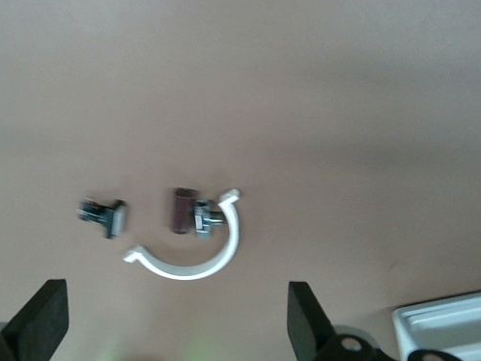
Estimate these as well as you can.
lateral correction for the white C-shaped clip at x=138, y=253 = left
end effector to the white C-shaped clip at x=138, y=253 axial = 15.4in
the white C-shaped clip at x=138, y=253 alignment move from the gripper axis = 3.3in to the left and 4.4in down
